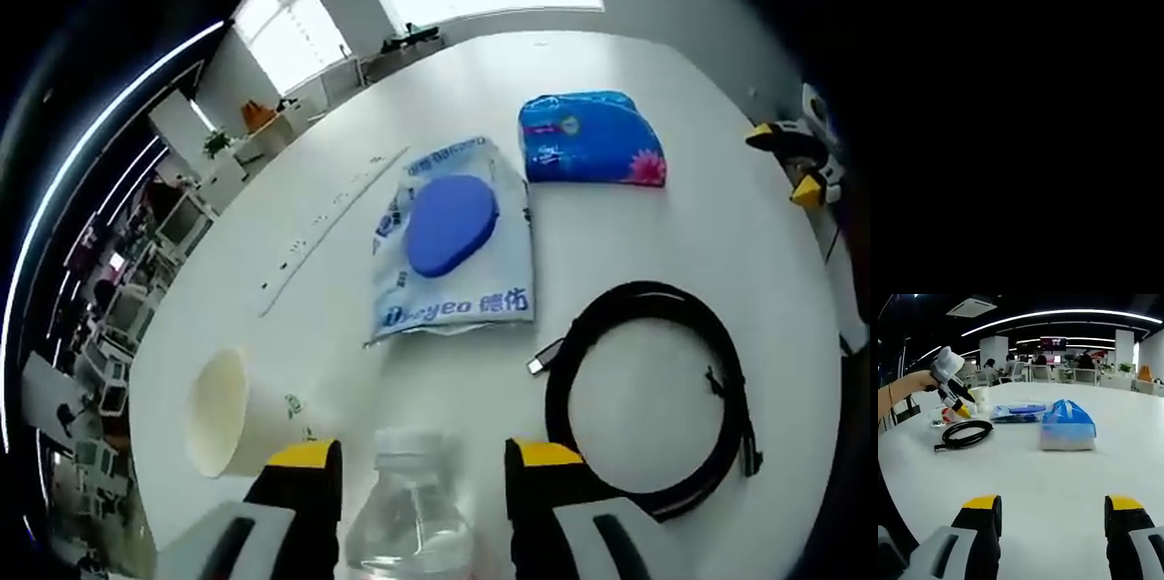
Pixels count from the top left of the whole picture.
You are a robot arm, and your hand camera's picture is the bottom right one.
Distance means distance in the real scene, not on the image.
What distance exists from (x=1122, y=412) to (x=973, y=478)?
20.64 inches

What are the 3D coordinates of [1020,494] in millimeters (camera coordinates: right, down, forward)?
(-3, 76, 185)

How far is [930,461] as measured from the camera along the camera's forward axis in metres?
0.27

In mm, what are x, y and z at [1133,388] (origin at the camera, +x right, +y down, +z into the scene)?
(2536, -1120, 2532)

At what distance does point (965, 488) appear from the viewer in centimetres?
20.1

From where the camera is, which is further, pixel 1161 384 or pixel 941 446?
pixel 1161 384

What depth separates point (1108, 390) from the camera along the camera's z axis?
0.88 meters

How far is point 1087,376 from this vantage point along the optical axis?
246.3 centimetres

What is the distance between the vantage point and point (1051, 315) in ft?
11.64

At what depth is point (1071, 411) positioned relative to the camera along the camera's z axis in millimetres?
266

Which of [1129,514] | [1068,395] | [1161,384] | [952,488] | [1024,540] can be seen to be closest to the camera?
[1129,514]

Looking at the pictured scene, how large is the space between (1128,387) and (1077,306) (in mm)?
2665

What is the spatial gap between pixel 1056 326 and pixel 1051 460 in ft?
19.70

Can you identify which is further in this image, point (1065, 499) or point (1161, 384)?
point (1161, 384)

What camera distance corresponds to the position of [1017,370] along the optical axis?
301.9 cm

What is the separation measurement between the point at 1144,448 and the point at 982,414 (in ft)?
1.63

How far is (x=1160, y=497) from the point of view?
0.408 ft
